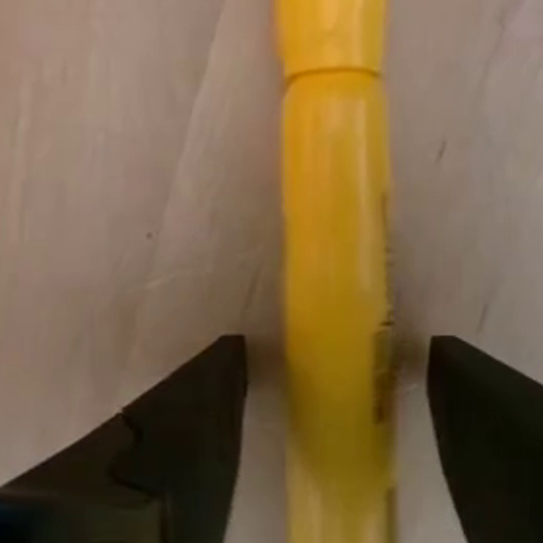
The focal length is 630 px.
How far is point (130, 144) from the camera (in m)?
0.100
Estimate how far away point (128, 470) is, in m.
0.061
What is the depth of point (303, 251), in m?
0.091
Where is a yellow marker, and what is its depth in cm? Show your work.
Position in the image: (336, 251)
Endpoints: (281, 251), (388, 249)
Size in pixels = √((388 - 281)² + (251 - 249)²) = 107 px
Physical size ≈ 1.6 cm
Depth = focal length · physical size / size in pixels = 630 · 1.6 / 107 = 9.4 cm
